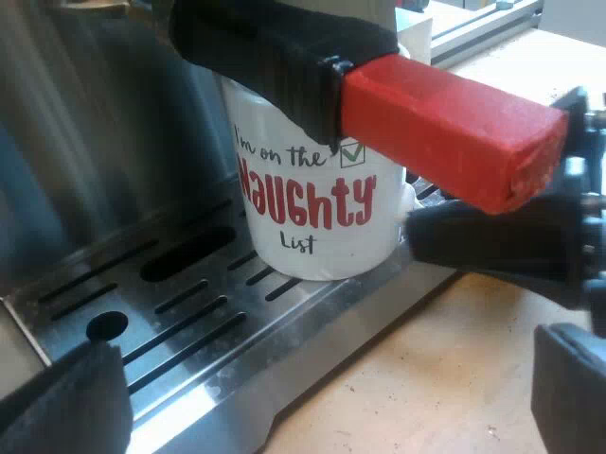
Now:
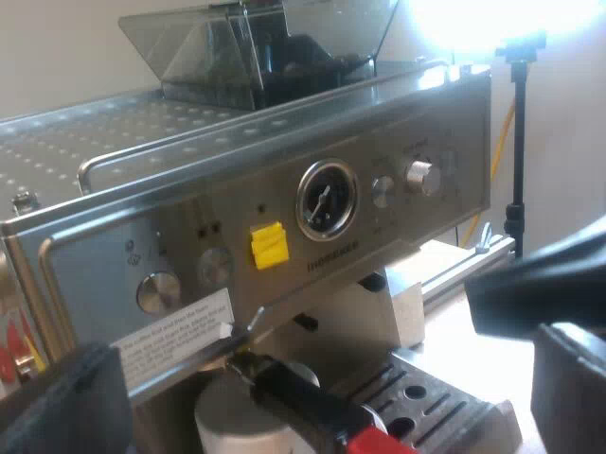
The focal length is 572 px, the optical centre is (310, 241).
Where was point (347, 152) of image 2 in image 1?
out of view
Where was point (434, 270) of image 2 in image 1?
[443, 26]
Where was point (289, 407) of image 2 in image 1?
[232, 32]
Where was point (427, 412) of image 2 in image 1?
hidden
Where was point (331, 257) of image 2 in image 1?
out of view
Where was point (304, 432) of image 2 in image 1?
[259, 75]
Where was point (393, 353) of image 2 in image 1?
hidden
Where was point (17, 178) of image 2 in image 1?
out of view
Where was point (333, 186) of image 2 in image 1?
out of view
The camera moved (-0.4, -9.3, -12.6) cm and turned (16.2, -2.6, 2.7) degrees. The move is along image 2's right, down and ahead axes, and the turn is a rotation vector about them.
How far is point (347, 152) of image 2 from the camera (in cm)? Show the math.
Same point in image 1: out of view, so can't triangulate
Estimated depth ≈ 31.0 cm
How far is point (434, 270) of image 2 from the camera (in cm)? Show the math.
Same point in image 1: (443, 26)
Lens distortion: small
Corrected for the turn = (443, 26) rotated by (-16.2, 2.6, -2.7) degrees = (455, 189)
Disparity in y = 189 - 270 = -81 px
Pixels from centre = 189 - 241 = -52 px
Depth = (focal length * move down - pixels from centre * move ahead) / disparity = (572 * (-9.3) - (-52) * (-12.6)) / (-81) = (-5319.6 - 655.2) / (-81) = -5974.8 / (-81) = 73.8 cm
